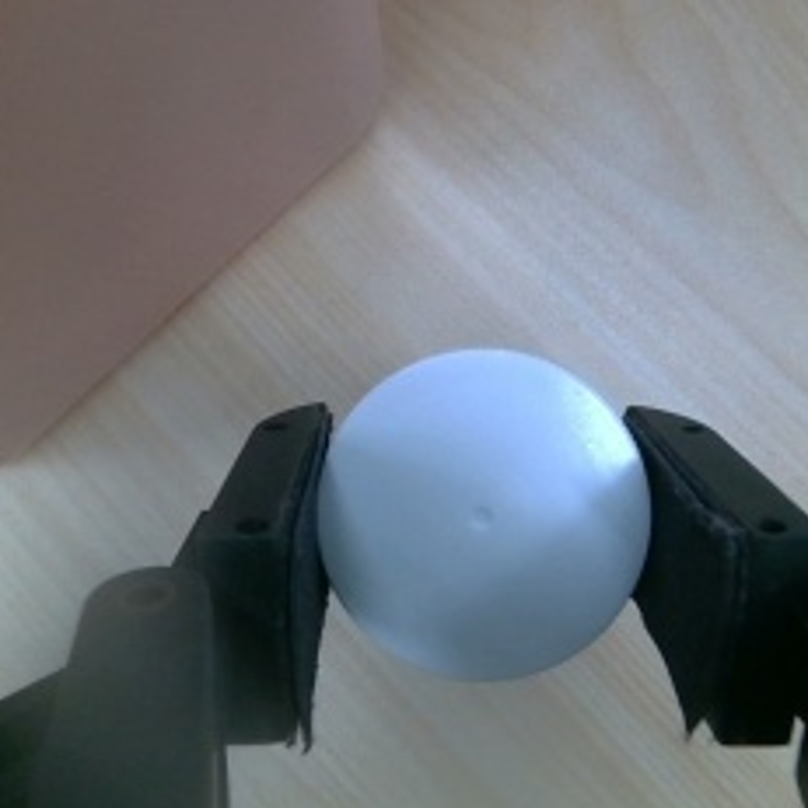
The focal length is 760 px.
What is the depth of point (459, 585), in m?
0.080
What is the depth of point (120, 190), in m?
0.111
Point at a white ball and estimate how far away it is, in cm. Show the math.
Position in the image: (484, 515)
Edges: (484, 351), (484, 676)
Span in pixels = 676 − 351 = 325 px
Actual span ≈ 3.6 cm
Distance = focal length × actual span ÷ span in pixels = 760 × 3.6 ÷ 325 = 8.4 cm
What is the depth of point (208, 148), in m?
0.122
